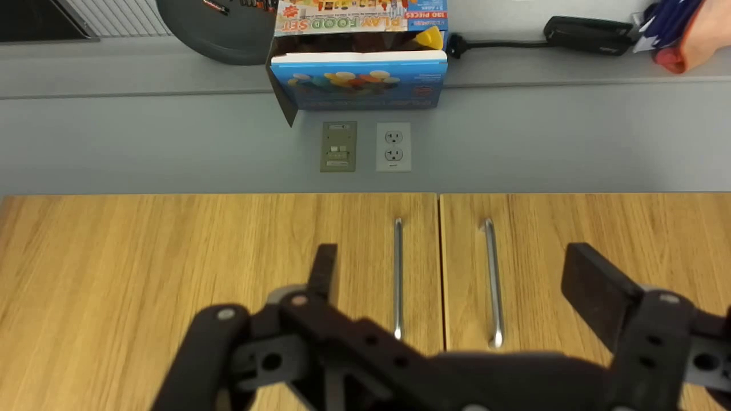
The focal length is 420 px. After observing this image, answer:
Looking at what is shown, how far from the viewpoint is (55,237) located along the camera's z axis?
41.4cm

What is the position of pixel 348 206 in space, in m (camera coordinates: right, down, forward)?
(-0.018, 0.000, 0.404)

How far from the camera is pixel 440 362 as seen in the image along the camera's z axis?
9.2 centimetres

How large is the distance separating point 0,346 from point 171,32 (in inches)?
29.23

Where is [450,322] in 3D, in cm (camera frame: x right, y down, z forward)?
(7.1, 9.9, 35.7)

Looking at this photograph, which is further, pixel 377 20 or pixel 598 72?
pixel 598 72

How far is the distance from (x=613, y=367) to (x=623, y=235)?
34.7cm

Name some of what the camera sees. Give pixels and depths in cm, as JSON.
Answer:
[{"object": "door", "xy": [571, 222], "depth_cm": 38.5}]

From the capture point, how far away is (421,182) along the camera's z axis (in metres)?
0.823

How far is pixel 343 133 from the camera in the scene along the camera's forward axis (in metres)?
0.871

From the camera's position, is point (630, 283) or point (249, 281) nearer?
point (630, 283)

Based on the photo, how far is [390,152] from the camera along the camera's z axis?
2.785 feet

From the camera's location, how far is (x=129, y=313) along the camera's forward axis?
38.0 cm

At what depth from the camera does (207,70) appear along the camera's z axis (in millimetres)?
945

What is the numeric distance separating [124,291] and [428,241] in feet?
0.935

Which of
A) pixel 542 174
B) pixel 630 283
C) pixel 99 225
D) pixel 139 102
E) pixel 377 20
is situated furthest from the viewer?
pixel 139 102

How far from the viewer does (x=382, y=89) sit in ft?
2.520

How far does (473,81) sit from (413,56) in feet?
0.926
